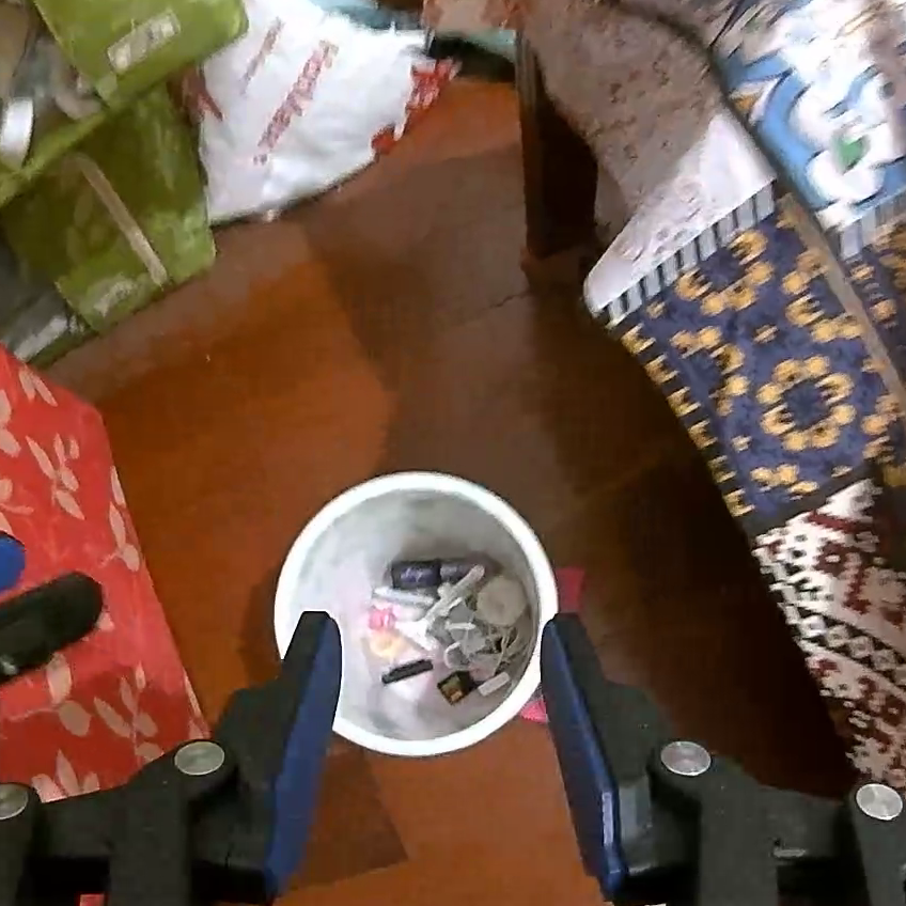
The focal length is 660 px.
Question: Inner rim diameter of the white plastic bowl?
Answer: 168 mm

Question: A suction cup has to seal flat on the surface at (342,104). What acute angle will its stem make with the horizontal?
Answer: 8°

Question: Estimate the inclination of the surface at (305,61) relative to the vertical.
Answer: 25°

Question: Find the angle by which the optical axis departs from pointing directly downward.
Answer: 20°

